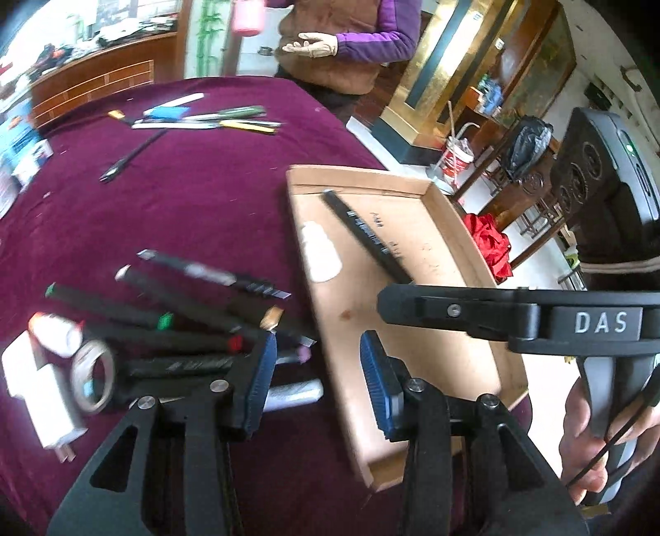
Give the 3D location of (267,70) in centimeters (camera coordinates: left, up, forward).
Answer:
(67.7, 273.5, 262.7)

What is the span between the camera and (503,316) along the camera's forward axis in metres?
0.07

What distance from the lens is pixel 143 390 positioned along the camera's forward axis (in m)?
0.14

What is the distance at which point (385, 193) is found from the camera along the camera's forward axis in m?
0.32

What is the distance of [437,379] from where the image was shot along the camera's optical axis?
20.8cm

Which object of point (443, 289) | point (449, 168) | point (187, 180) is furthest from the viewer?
point (449, 168)

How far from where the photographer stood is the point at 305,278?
23.8 centimetres

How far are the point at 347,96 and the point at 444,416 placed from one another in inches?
36.44

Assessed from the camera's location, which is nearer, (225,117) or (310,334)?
(310,334)

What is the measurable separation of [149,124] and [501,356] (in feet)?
1.96

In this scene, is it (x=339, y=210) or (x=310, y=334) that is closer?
(x=310, y=334)

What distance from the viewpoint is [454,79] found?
4.147ft

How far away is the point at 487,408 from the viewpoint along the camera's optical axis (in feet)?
0.20

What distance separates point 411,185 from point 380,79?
306.7cm

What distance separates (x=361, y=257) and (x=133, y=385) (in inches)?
9.46

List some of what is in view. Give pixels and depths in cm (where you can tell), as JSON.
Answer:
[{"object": "cardboard tray", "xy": [443, 214], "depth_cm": 30.9}, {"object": "black bar", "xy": [367, 235], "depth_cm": 26.0}, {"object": "white block", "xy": [39, 388]}, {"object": "white bottle", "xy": [321, 254], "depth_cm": 23.5}, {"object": "tape ring", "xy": [93, 377]}, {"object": "maroon tablecloth", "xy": [198, 198], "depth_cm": 25.5}]

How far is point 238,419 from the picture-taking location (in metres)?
0.07

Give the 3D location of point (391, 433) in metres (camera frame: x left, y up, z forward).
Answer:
(-0.023, -0.051, 0.065)
